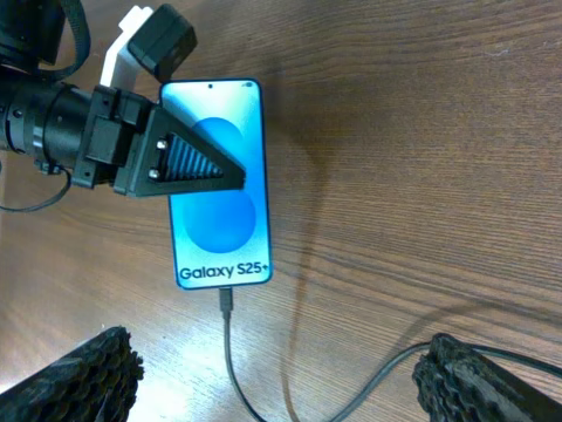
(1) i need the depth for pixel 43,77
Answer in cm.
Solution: 26.3 centimeters.
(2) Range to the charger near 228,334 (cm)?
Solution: 35.7 centimeters.
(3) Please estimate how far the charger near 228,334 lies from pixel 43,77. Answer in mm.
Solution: 257 millimeters.
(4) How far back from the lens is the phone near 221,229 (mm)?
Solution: 286 millimeters.
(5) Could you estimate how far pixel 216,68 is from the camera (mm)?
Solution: 391 millimeters.
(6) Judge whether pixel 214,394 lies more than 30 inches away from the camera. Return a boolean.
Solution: False
